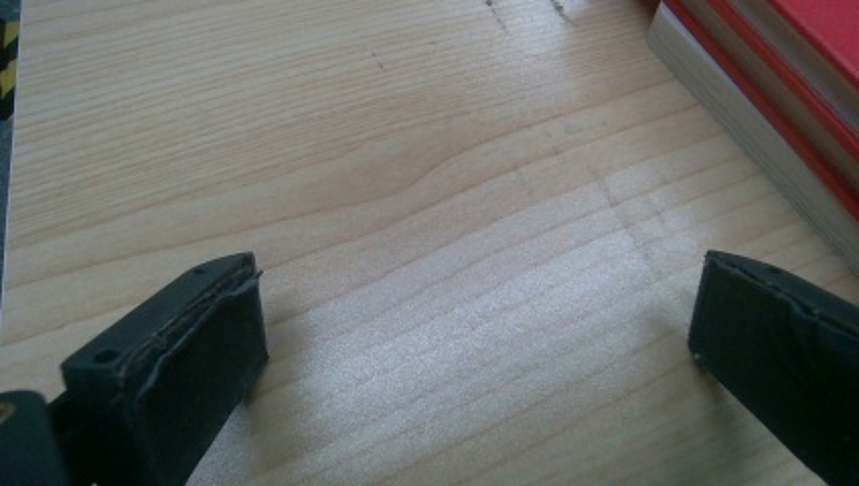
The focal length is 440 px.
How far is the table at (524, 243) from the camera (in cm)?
11.0
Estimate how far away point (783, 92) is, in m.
0.10
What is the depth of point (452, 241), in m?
0.11
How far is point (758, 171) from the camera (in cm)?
11.7
